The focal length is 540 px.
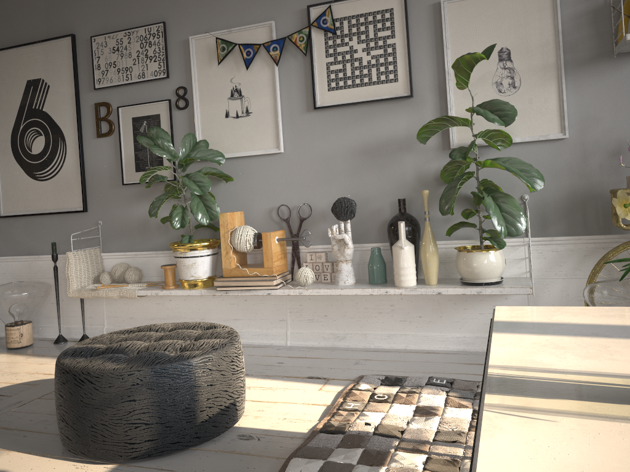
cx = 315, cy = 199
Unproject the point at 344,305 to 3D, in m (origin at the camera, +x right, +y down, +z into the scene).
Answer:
(0.17, 0.62, 3.17)

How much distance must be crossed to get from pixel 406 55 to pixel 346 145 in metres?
0.60

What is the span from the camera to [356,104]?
10.1 feet

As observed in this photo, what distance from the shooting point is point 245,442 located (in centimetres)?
199

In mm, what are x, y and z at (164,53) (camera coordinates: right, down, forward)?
(-973, -939, 3519)

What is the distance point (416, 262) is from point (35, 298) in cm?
251

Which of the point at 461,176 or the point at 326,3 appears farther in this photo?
the point at 326,3

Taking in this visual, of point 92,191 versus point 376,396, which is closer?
point 376,396

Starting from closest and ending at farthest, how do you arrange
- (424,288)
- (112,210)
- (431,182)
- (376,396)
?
(376,396) → (424,288) → (431,182) → (112,210)

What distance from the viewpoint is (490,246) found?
111 inches

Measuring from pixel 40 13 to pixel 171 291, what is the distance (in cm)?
228

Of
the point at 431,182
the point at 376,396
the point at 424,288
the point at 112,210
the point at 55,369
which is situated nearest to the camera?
the point at 55,369

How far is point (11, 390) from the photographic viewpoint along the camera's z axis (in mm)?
2774

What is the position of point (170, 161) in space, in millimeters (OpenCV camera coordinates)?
(-821, -209, 3083)

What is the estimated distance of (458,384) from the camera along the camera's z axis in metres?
2.38

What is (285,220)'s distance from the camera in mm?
3245

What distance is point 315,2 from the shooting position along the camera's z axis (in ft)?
10.5

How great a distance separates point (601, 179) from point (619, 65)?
56 centimetres

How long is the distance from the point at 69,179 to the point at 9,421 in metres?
1.87

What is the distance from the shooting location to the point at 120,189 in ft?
12.1

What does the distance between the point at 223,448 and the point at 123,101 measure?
98.4 inches

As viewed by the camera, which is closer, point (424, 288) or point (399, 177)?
point (424, 288)

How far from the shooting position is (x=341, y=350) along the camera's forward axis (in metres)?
3.11
